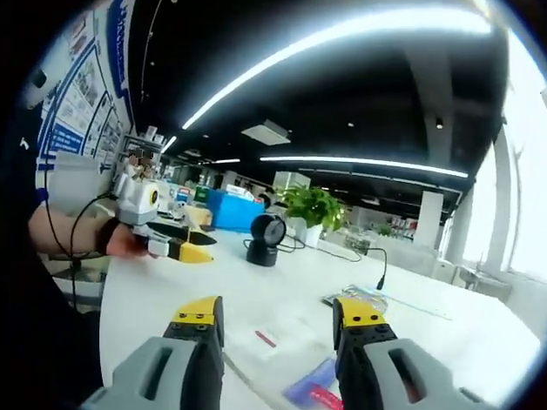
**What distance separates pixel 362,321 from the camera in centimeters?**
6.9 centimeters

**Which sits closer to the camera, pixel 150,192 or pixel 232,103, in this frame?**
pixel 150,192

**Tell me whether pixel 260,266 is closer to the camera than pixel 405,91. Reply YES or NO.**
YES

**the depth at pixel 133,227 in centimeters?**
21.9 centimeters

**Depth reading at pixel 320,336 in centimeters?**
19.9 centimeters

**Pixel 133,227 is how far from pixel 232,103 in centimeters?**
389.5 centimeters

